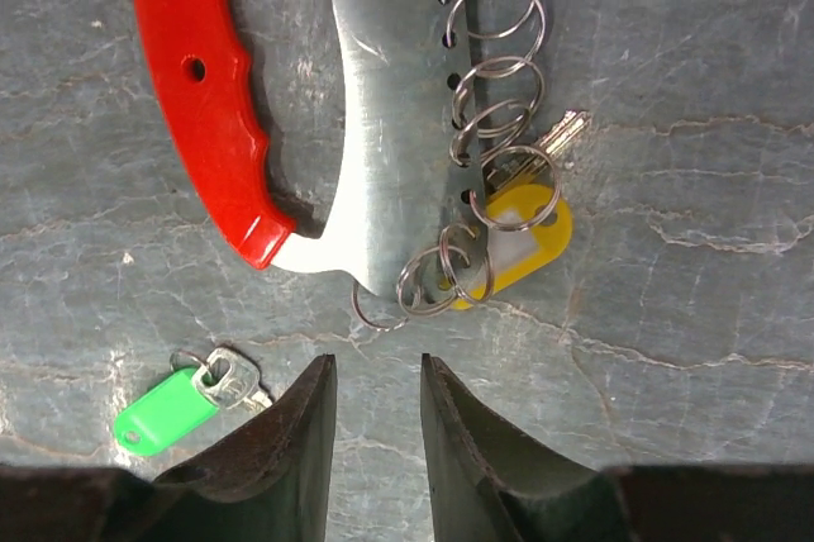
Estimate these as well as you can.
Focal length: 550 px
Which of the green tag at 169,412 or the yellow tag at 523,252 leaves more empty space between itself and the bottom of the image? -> the yellow tag
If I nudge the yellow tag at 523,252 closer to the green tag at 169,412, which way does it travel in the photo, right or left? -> left
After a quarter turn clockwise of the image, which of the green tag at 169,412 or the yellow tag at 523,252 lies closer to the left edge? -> the green tag
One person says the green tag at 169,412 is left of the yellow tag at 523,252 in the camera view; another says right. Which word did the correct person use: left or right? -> left
